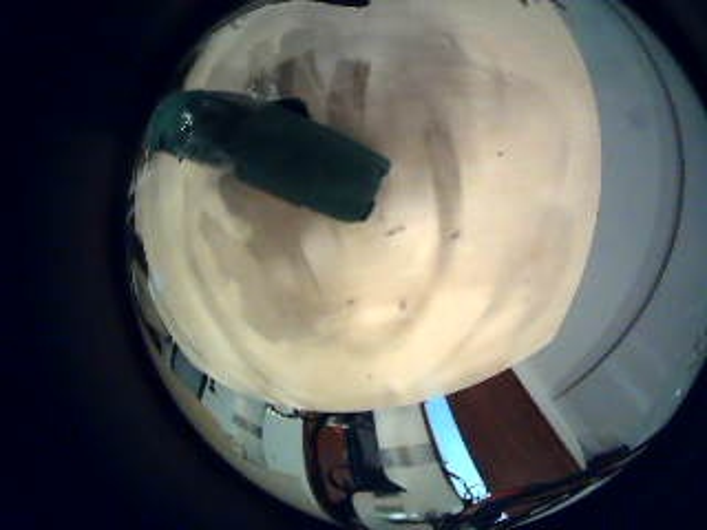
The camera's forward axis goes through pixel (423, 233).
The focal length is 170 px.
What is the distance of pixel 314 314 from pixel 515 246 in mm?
156

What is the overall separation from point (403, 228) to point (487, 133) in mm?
74

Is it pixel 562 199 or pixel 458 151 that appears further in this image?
pixel 562 199

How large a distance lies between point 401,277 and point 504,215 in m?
0.080

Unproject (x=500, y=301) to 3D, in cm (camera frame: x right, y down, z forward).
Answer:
(6.9, 6.2, 13.6)

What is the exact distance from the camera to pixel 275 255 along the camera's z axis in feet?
0.252

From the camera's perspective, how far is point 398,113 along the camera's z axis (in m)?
0.070

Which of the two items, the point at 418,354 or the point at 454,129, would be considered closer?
the point at 454,129

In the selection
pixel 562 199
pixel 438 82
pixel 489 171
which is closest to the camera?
pixel 438 82

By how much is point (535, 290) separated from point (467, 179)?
142 millimetres

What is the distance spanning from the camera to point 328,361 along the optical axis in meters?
0.113

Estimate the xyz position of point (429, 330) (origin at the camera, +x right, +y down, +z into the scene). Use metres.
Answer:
(0.004, 0.080, 0.125)

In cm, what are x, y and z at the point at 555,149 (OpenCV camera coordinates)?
(10.4, -6.7, 10.0)

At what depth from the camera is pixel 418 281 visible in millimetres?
106

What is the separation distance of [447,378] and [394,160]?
9.78 inches

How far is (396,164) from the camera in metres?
0.078

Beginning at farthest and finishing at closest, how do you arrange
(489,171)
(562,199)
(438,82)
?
(562,199) > (489,171) > (438,82)

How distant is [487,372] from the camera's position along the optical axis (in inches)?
7.70

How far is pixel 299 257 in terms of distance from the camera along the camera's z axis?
0.081 metres

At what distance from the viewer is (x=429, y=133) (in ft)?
0.252

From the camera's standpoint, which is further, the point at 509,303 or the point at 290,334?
the point at 509,303

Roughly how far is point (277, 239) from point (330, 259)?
3.4 cm

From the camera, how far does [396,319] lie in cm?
11.3
